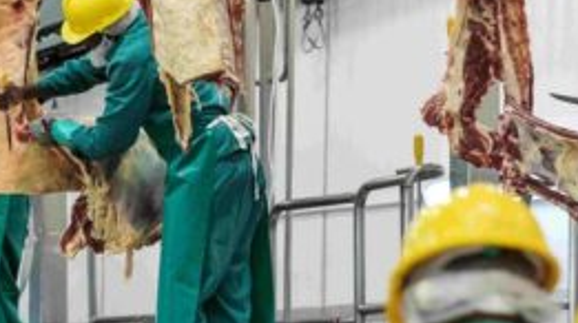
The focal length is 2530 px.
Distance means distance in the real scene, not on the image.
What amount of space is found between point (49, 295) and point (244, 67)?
2310 mm

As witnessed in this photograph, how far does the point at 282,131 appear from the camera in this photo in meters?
15.5

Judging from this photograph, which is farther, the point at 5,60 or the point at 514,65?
the point at 5,60

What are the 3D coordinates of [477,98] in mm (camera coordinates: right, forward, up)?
(599, 8118, 201)

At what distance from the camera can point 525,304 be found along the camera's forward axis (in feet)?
12.9

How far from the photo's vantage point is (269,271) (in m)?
9.49

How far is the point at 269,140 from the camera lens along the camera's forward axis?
9.86m

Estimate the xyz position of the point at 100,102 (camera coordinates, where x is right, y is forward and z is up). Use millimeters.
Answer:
(-1267, 17044, 396)

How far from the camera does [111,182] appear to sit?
998cm

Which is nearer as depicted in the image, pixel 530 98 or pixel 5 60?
pixel 530 98

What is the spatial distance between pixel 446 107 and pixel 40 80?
2.34m

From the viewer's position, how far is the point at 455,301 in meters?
3.92

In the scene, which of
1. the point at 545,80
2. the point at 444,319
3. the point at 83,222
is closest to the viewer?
the point at 444,319

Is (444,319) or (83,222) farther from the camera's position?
(83,222)

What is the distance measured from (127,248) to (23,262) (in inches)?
85.3

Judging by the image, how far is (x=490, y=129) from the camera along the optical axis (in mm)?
8126

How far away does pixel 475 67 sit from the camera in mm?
8096

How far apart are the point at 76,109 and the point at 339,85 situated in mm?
2544

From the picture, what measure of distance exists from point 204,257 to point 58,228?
272 cm

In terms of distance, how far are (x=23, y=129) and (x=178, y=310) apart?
1396 mm

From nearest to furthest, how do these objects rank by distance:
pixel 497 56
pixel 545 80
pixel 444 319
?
pixel 444 319 < pixel 497 56 < pixel 545 80

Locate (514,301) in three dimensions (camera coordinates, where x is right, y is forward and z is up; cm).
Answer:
(35, 392, -22)

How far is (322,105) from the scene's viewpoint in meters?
16.0
